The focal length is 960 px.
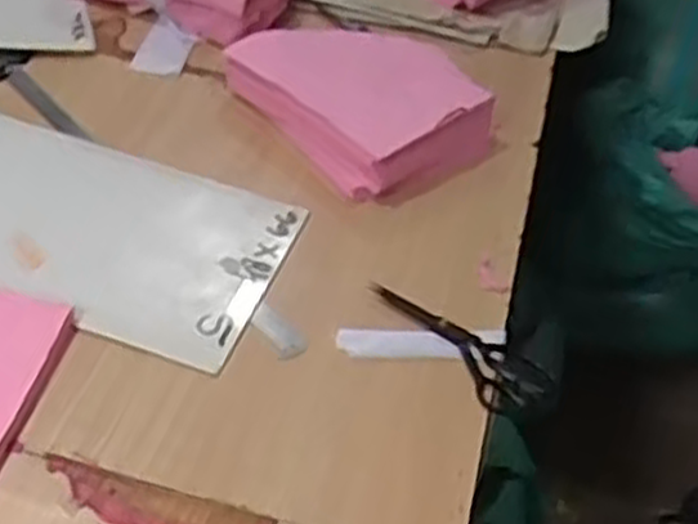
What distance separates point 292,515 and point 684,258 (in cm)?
122.3

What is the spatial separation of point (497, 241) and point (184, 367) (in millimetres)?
406

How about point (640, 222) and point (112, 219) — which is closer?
point (112, 219)

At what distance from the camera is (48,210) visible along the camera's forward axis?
3.301 feet

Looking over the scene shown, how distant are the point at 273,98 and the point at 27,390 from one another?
20.10 inches

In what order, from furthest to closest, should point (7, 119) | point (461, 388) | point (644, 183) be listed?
point (644, 183) > point (7, 119) > point (461, 388)

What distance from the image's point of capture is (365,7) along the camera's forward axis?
4.711ft

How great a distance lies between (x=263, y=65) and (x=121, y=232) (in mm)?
314

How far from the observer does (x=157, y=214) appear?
40.27 inches

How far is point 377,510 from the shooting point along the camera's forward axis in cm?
77.9

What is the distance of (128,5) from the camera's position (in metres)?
1.35

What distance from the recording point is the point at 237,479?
783 millimetres

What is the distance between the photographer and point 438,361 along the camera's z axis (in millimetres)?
913

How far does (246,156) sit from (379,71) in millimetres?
190

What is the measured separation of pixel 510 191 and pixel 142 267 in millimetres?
431

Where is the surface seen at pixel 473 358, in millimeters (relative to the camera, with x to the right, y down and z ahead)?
(119, 92, 918)

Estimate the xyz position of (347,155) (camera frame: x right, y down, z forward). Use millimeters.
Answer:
(-2, -119, 1081)

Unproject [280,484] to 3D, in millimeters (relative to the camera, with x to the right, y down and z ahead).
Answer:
(-56, 181, 777)

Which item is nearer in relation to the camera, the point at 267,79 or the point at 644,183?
the point at 267,79

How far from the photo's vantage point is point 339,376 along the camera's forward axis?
889mm

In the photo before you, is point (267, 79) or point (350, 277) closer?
point (350, 277)

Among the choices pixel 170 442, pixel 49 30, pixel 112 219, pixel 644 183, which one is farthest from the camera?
pixel 644 183

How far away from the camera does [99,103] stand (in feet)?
3.92
